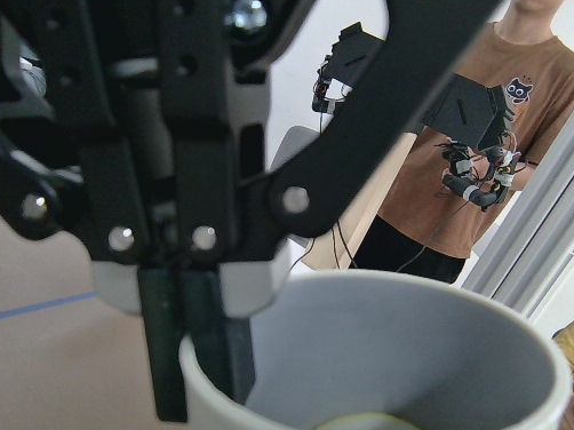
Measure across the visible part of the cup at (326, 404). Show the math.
Physical size ≈ 7.5 cm
Opposite edges: (188, 404), (565, 404)
Size in pixels = 565 - 188 = 377 px
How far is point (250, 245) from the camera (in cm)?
11.0
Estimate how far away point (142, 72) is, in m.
0.102
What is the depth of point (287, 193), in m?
0.103
